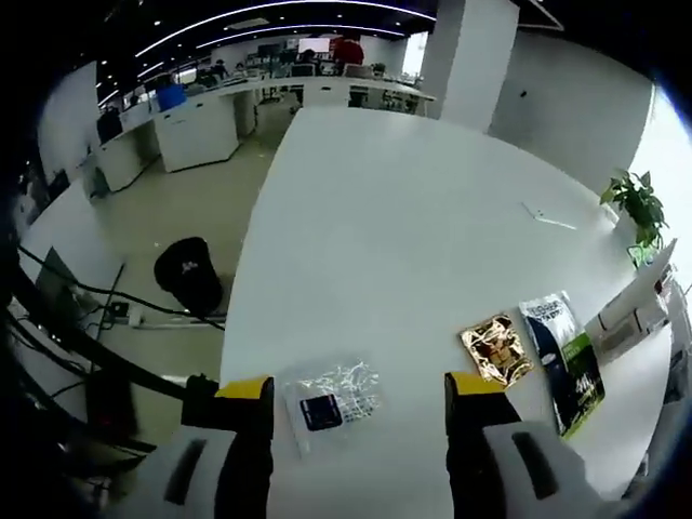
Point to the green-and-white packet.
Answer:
(563, 360)

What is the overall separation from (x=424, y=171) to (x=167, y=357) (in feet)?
3.94

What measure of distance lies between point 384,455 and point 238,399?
0.09m

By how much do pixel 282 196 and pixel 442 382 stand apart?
0.24 meters

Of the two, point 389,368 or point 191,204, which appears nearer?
point 389,368

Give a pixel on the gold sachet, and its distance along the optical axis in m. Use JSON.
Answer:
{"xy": [496, 349], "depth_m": 0.153}

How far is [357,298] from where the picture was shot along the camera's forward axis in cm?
17.2

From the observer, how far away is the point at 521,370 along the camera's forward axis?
0.464 ft

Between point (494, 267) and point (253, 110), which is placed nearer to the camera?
point (494, 267)

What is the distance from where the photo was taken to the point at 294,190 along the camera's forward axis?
0.836 feet

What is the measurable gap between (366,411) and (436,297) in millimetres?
106

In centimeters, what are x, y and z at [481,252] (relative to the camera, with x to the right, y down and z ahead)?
(13.7, -2.3, 22.2)

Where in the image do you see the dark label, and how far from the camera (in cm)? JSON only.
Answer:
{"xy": [321, 413], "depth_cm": 11.7}

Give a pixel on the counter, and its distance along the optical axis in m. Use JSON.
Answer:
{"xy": [411, 216], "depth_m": 0.244}

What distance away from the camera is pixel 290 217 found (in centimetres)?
22.2

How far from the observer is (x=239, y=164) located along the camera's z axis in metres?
1.73

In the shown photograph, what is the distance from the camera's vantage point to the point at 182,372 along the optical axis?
71.8 cm

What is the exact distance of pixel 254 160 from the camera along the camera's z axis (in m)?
1.79

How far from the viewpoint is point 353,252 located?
0.20 metres

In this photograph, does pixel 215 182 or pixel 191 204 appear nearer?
pixel 191 204

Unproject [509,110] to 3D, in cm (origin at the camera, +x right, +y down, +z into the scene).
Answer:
(194.9, -206.9, 184.1)
